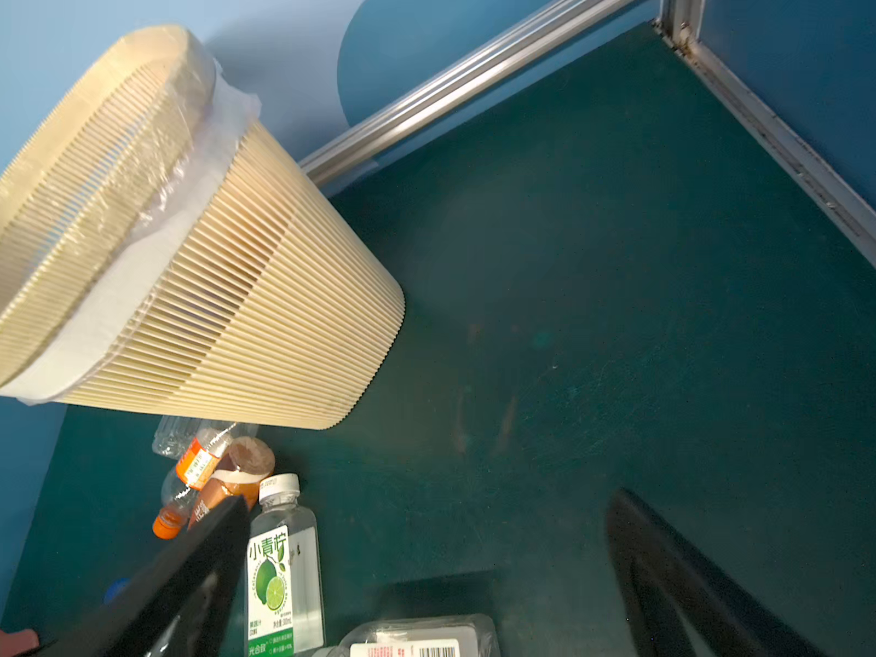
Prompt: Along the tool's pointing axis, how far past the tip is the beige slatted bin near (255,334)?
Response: 0.177m

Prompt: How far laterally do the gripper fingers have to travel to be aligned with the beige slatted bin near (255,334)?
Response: left 0.118m

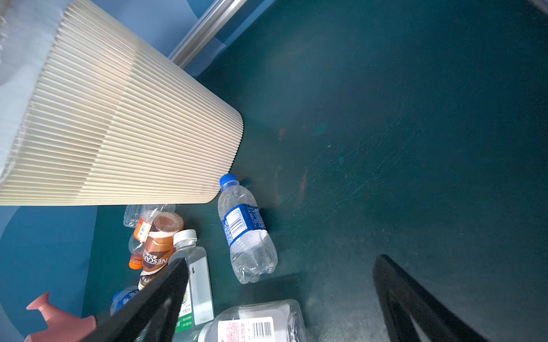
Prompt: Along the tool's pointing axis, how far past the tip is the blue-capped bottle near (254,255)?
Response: 0.103m

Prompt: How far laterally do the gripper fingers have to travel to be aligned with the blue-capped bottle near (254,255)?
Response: left 0.024m

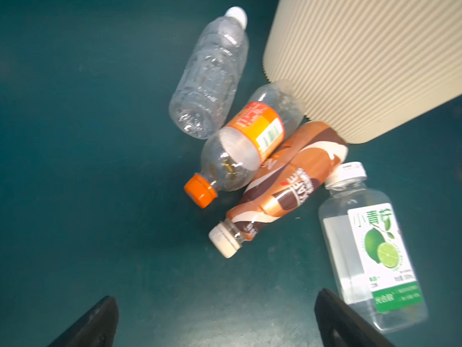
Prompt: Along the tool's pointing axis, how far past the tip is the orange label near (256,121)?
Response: 0.137m

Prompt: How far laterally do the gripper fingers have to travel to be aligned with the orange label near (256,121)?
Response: right 0.045m

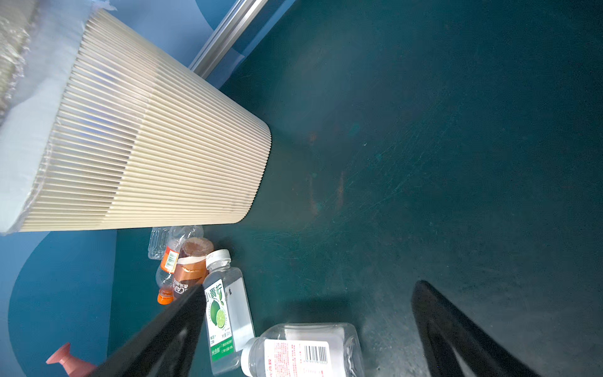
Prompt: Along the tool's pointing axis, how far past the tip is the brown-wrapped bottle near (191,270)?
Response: 0.196m

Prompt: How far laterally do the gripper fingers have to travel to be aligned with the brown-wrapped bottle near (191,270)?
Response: left 0.188m

